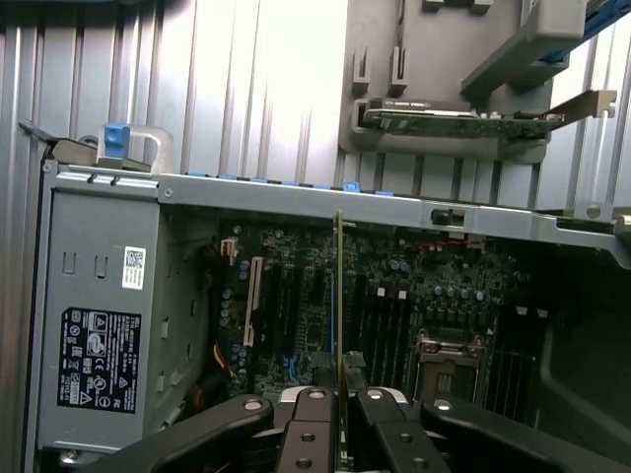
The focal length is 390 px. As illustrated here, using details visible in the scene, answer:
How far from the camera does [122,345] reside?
0.789 ft

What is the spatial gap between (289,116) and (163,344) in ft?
0.801

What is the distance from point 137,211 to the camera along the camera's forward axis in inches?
9.23

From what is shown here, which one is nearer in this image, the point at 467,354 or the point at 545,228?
the point at 545,228

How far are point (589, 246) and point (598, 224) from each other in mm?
15

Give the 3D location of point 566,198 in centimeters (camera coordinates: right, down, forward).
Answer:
(25.6, -4.4, 39.1)

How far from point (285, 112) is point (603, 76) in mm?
322

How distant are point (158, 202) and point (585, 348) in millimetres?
361

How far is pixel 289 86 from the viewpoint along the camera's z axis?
0.388 m

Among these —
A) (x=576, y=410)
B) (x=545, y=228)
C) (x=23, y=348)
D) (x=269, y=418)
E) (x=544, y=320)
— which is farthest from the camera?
(x=23, y=348)

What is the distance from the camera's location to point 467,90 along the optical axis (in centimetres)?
37.3

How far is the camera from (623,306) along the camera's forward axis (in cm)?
29.2

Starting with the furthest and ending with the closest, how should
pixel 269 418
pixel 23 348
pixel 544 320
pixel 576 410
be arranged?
1. pixel 23 348
2. pixel 544 320
3. pixel 576 410
4. pixel 269 418

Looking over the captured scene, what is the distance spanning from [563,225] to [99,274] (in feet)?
0.961

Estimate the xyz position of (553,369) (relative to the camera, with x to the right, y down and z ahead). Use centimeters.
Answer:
(23.0, 12.3, 37.0)

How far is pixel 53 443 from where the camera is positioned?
0.244 metres

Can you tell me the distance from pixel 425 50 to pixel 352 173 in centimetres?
13.9

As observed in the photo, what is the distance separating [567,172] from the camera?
0.390 metres

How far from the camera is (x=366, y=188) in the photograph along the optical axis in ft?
1.288

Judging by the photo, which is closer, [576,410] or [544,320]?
[576,410]

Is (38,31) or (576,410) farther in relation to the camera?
(38,31)

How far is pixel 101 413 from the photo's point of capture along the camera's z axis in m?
0.243

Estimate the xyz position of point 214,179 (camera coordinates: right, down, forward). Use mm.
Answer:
(-59, -36, 229)
